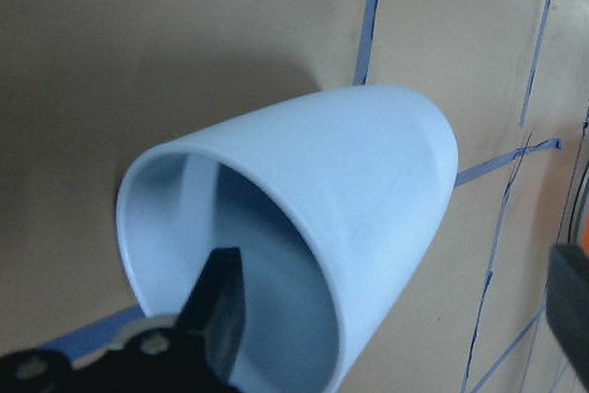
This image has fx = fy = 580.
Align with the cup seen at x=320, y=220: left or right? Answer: left
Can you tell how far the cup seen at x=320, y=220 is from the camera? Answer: ~13.8 cm
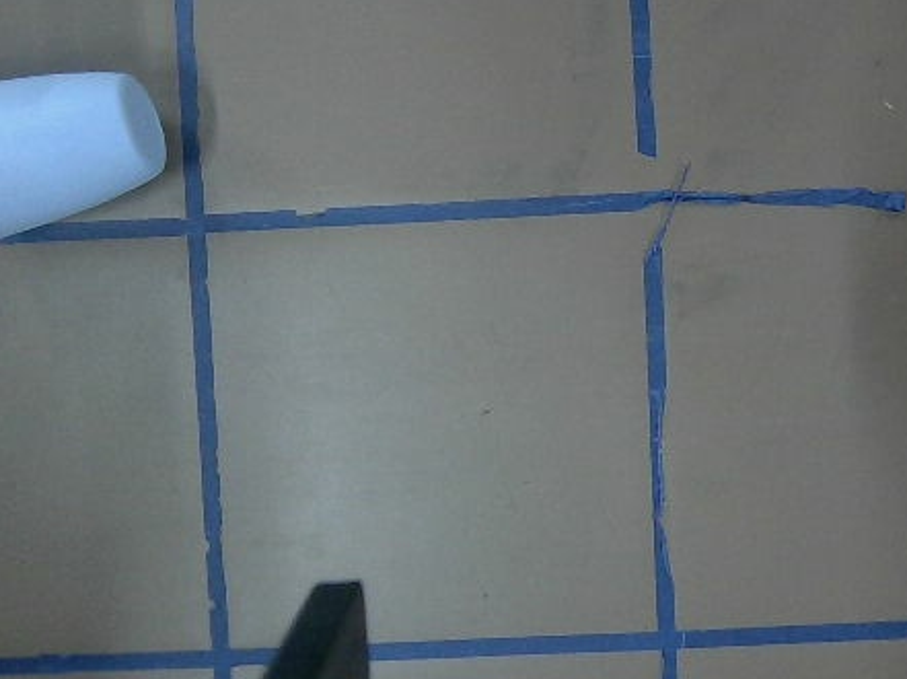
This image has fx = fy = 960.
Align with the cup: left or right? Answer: left
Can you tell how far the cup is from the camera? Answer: ~45.1 cm
